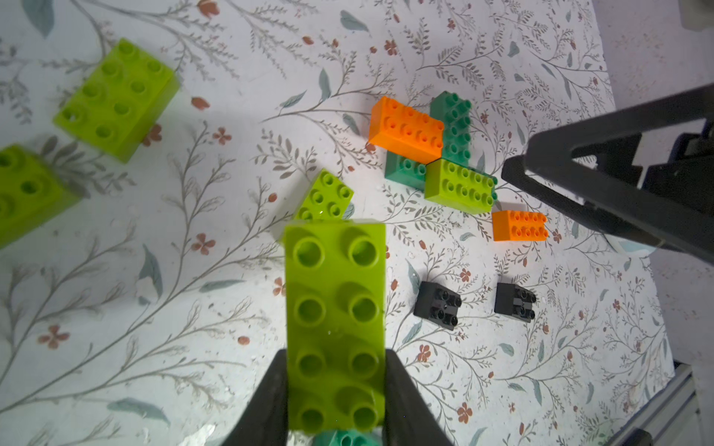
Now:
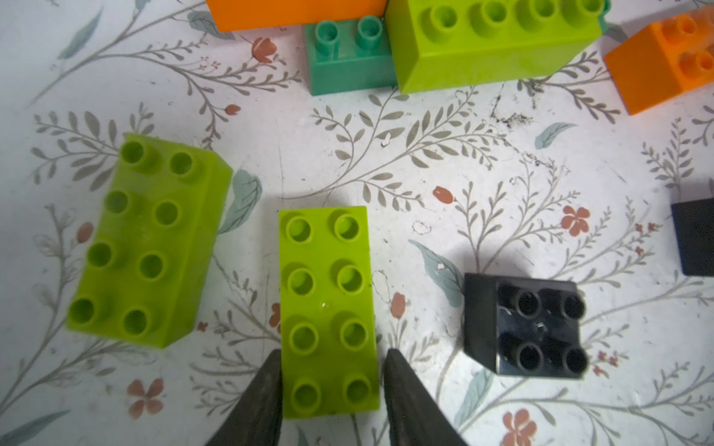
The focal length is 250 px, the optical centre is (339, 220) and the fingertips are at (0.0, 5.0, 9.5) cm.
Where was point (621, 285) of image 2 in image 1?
[473, 307]
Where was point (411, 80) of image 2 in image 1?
[431, 198]
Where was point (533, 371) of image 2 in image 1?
[440, 320]
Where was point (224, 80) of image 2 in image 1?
[350, 153]
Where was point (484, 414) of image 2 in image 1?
[413, 342]
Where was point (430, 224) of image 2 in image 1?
[414, 255]
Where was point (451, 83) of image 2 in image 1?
[440, 203]
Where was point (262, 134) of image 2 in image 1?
[360, 186]
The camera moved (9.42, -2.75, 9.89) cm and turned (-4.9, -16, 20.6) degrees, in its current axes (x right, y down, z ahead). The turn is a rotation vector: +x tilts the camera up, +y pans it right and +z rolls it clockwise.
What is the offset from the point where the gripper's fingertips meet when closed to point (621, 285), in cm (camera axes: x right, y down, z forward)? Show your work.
Same point in image 1: (473, 307)
Lens distortion: small, but non-square pixels can throw off triangulation
Estimated depth ≈ 10.8 cm
Right of the camera ≈ 12.2 cm
Down from the camera ≈ 2.6 cm
Offset = (right, down, depth) - fingertips = (12.2, 2.6, 10.8) - (0.0, 5.0, 9.5) = (12.2, -2.4, 1.3) cm
Would closing now pinch that exact spot? no
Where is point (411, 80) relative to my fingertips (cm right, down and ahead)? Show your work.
Same point in image 1: (431, 198)
Lens distortion: small
Without the rotation = (431, 198) rotated by (4.9, 16, -20.6) degrees = (502, 121)
Disparity in x = 502 - 411 = 91 px
Pixels from centre = 502 - 339 = 163 px
Depth = (focal length * move right - pixels from centre * move ahead) / disparity = (250 * 9.42 - 163 * 9.89) / 91 = (2355 - 1612.07) / 91 = 742.93 / 91 = 8.2 cm
Right of the camera ≈ 2.4 cm
Down from the camera ≈ -4.3 cm
Offset = (right, down, depth) - fingertips = (2.4, -4.3, 8.2) - (0.0, 5.0, 9.5) = (2.4, -9.3, -1.3) cm
Would closing now pinch that exact spot? no
